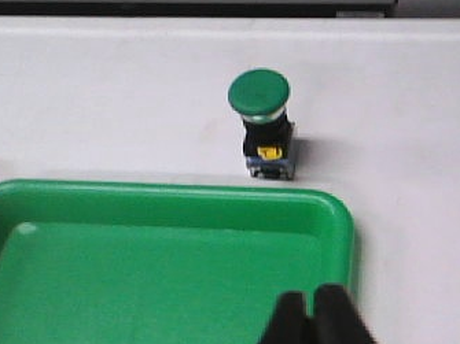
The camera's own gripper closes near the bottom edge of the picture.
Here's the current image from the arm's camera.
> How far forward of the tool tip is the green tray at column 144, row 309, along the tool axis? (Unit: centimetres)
~25.8 centimetres
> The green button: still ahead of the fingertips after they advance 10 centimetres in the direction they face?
yes
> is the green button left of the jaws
yes
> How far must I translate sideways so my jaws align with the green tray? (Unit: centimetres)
left: 10.4 centimetres
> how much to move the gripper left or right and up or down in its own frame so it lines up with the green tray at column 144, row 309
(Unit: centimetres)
left: 10.4 centimetres; down: 16.3 centimetres
